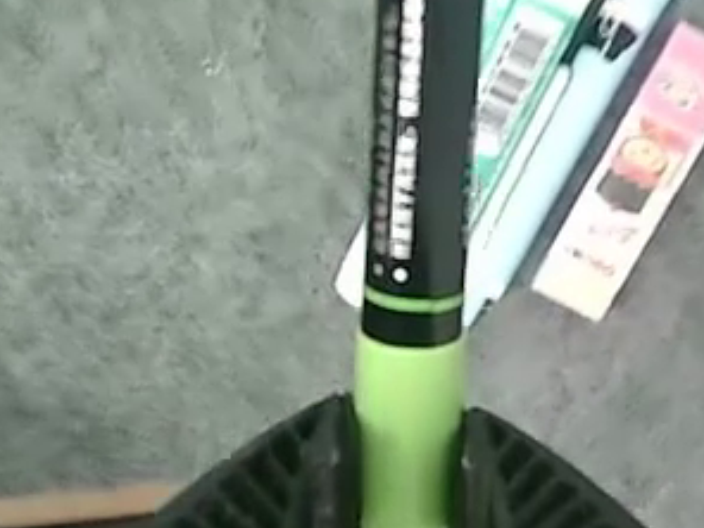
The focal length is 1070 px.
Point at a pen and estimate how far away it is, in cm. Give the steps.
Pixel: (424, 55)
Opposite edges: (368, 175), (468, 180)
Size in pixels = sqrt((468 - 368)**2 + (180 - 175)**2) = 100 px
Real size ~ 1.1 cm
Depth = focal length * real size / size in pixels = 1070 * 1.1 / 100 = 11.8 cm
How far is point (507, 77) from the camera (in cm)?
20.6
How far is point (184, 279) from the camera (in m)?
0.225
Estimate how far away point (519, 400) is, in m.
0.235
